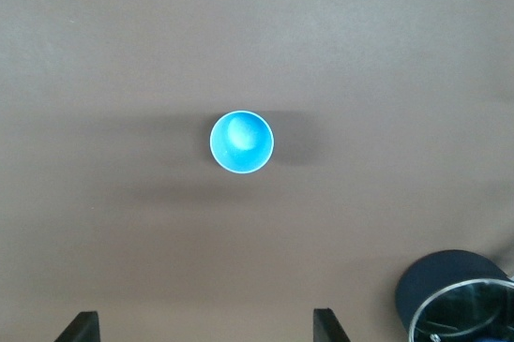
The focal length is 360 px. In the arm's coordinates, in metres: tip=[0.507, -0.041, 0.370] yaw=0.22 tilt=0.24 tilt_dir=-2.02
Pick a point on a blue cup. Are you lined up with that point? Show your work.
Blue cup: at (241, 142)
Spot straight below the gripper: (257, 156)
Offset right in the image ≈ -0.025 m
Offset up in the image ≈ 0.010 m
Image right, in the arm's axes = (cos(yaw), sin(yaw)) = (cos(0.22), sin(0.22)) = (0.976, 0.218)
Image up, in the arm's axes = (-sin(yaw), cos(yaw)) = (-0.218, 0.976)
Move = offset right × image right + offset up × image up = -0.025 × (0.976, 0.218) + 0.010 × (-0.218, 0.976) = (-0.027, 0.004) m
Goal = tip + move = (0.507, -0.041) + (-0.027, 0.004) = (0.480, -0.037) m
Distance to move = √((-0.027)² + 0.004²) = 0.027 m
Lined up (within 0.02 m)? 0.027 ≥ 0.02, so no
